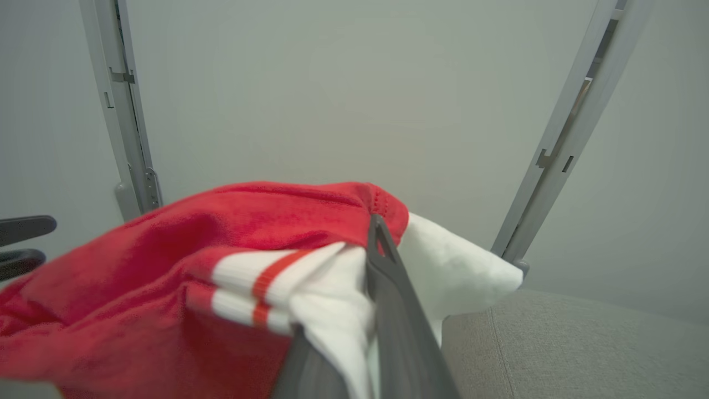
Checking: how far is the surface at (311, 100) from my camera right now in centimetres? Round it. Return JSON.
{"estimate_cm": 62}
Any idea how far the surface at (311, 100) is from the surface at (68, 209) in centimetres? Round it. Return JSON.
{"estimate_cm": 61}
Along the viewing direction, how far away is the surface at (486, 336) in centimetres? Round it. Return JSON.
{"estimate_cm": 35}
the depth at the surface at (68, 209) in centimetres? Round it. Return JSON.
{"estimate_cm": 60}
